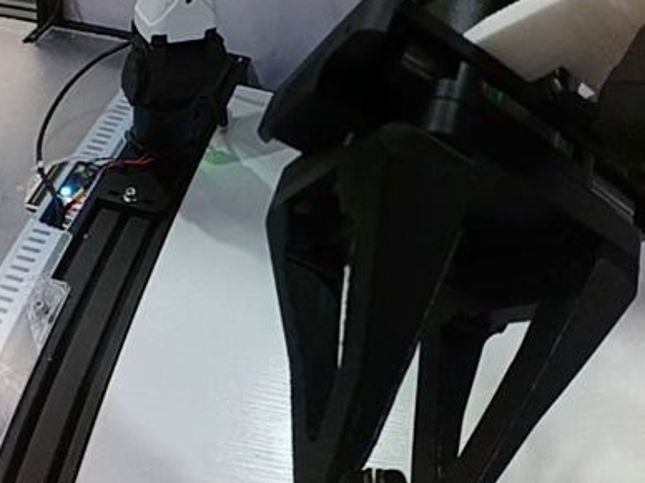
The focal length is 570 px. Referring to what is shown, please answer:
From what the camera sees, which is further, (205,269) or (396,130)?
(205,269)

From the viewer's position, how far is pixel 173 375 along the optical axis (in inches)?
16.17

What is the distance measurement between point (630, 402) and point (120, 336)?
45.4cm

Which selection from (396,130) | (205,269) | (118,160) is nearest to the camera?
(396,130)

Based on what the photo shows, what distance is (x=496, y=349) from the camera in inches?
17.76

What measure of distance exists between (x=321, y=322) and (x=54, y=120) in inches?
21.34

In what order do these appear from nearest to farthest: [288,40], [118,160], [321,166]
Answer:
[321,166] → [118,160] → [288,40]

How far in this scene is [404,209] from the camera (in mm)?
104

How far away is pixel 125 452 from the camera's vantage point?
0.36m

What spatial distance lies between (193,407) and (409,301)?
0.33 meters

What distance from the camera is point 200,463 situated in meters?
0.37

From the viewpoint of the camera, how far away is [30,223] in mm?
472

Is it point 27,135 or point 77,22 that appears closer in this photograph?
point 27,135

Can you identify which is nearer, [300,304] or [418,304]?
[418,304]

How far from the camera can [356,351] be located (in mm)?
107

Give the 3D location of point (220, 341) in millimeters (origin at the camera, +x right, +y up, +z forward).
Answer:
(-81, -78, 440)

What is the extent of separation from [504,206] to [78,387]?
363mm

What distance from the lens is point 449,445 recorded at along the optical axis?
0.464ft

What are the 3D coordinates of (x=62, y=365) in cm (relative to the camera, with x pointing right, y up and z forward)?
(-19.6, -9.5, 39.3)

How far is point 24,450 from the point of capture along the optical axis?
0.34m

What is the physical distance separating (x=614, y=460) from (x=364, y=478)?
1.445 feet

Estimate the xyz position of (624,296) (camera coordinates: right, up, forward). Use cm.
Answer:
(7.3, -1.4, 12.5)

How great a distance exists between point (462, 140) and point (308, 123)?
43 millimetres
